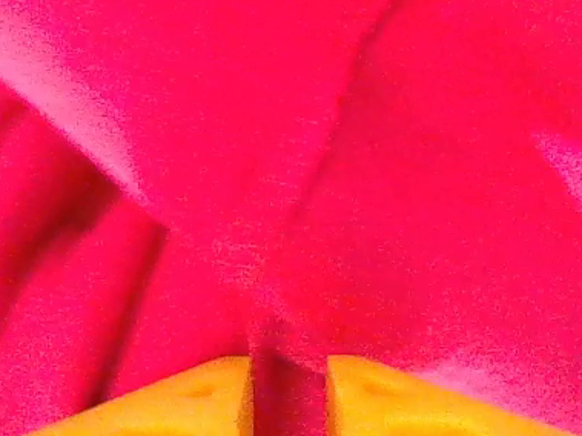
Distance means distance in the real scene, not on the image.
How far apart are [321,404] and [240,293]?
0.078 feet

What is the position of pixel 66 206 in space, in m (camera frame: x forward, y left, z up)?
(0.100, 0.037, 0.002)

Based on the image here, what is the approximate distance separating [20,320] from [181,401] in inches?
1.38

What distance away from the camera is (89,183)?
100 millimetres

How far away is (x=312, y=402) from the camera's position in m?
0.102

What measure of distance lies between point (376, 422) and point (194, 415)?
21 mm

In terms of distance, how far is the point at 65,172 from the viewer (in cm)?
9.8

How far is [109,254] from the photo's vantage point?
95mm

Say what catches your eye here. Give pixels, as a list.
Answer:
- red cloth (286, 66)

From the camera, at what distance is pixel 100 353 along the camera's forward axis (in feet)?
0.306

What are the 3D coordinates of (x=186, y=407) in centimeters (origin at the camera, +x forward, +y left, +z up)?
(7.5, 1.3, -2.3)

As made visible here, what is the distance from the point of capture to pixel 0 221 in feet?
0.314

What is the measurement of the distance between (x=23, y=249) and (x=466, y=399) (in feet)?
0.232

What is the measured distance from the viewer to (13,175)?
0.314 feet

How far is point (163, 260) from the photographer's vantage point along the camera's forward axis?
0.317ft
